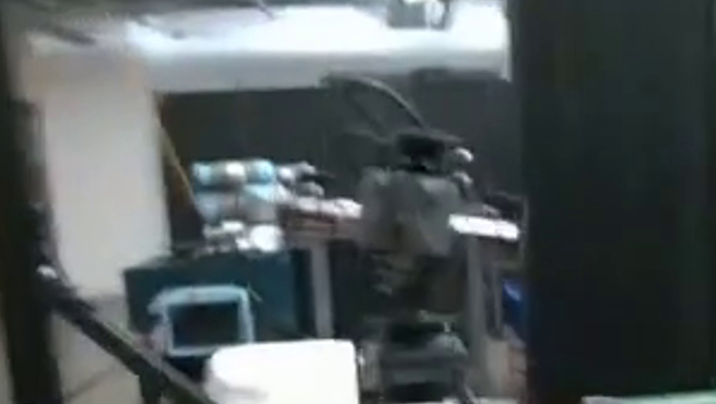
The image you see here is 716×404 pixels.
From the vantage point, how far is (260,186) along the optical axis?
316.5 cm

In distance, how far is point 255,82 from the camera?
4.810 metres

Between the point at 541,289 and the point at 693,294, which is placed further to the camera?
the point at 541,289

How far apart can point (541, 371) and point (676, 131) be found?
0.592m

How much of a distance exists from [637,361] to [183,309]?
1912 mm

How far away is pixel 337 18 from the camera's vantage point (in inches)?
186.01

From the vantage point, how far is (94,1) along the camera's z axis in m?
4.846

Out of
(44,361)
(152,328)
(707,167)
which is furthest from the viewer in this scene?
(152,328)

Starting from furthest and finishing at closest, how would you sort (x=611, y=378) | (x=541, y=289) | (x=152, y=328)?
(x=152, y=328)
(x=541, y=289)
(x=611, y=378)

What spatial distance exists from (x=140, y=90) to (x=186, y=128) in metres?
0.451

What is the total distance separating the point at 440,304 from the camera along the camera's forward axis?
26.53 inches

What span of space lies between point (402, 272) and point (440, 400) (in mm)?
180

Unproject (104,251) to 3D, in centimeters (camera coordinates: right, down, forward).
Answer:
(-144.3, 30.2, 475.5)

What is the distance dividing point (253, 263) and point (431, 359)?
7.854 feet

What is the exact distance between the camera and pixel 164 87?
4.858 meters

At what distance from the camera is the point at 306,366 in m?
2.286

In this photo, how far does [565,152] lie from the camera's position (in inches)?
64.19

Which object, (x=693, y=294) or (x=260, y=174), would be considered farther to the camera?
(x=260, y=174)

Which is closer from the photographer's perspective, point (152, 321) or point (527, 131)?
point (527, 131)

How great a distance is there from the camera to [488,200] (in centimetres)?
61.6

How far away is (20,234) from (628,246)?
1.159m

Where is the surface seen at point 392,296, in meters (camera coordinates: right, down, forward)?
(0.033, 0.086, 0.700)

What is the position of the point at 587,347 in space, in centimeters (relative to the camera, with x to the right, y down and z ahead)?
(48.8, 30.8, 158.6)
